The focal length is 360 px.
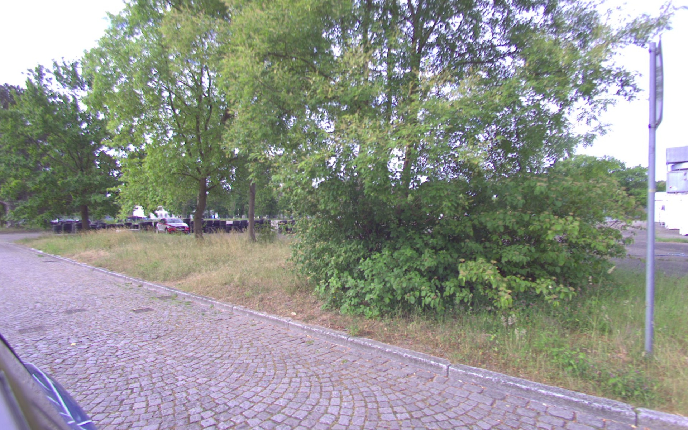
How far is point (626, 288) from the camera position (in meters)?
5.09

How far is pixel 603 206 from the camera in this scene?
511cm

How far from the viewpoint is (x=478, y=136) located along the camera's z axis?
4.44 meters

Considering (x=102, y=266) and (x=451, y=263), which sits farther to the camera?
(x=102, y=266)

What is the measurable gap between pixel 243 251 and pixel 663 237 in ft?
34.0

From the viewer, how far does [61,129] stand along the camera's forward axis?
2120cm

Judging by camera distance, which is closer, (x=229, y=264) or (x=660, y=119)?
(x=660, y=119)

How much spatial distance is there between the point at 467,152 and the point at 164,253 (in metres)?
10.8

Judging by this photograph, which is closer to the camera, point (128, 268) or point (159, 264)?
point (159, 264)

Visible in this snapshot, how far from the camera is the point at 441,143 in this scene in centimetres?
389

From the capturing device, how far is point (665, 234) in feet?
11.1

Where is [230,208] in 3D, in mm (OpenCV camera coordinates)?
(-6131, -281, 20231)

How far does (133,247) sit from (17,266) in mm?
3619

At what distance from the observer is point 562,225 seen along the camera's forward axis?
4.22 m

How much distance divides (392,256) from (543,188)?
2273 mm

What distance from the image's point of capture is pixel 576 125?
5146mm

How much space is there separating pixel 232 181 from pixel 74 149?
13.2 meters

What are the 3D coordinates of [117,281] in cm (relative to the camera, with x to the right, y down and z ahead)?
(-578, 172, 935)

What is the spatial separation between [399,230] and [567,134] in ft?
9.20

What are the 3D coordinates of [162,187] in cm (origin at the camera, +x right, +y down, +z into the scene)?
(-604, -88, 1222)

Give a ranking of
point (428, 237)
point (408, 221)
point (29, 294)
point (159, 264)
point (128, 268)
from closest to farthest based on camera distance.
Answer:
point (428, 237), point (408, 221), point (29, 294), point (159, 264), point (128, 268)

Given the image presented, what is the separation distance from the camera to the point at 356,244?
223 inches

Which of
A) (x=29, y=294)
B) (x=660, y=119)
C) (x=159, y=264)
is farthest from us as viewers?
(x=159, y=264)
